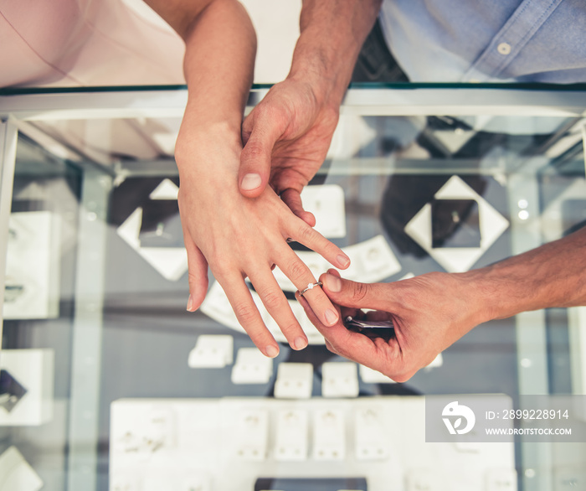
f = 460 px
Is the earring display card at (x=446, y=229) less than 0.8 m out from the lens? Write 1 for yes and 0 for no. 1
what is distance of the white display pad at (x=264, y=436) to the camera 0.501 m
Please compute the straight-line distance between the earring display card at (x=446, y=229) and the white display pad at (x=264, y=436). 0.305 m
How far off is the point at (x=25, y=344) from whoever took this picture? 0.520 m
